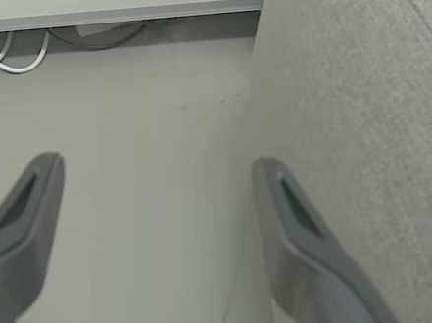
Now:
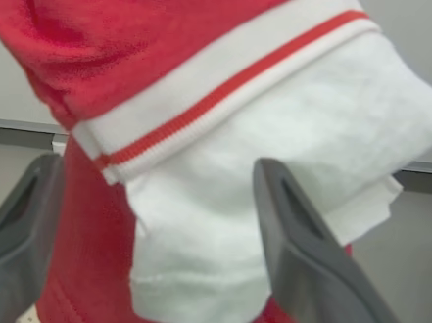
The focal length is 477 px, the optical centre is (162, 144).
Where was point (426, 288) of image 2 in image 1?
[235, 140]
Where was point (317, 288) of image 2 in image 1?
on the gripper
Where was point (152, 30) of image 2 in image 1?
moved
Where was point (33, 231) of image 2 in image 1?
on the gripper
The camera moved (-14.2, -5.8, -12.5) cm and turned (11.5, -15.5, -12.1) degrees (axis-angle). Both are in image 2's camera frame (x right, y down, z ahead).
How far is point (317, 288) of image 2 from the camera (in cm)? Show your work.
Same point in image 1: it moves with the camera, so can't triangulate
Estimated depth ~ 7.1 cm
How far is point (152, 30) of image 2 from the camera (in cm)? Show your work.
Same point in image 1: it moved, so can't triangulate
Estimated depth ~ 10.9 cm
